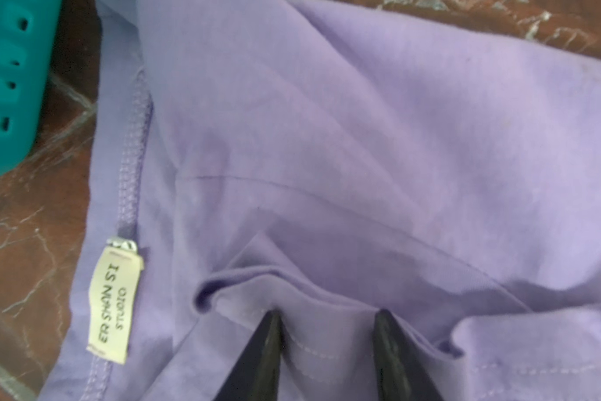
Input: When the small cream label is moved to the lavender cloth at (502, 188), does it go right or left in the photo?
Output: right
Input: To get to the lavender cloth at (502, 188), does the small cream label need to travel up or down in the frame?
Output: up
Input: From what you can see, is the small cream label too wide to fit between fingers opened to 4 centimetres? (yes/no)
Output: No
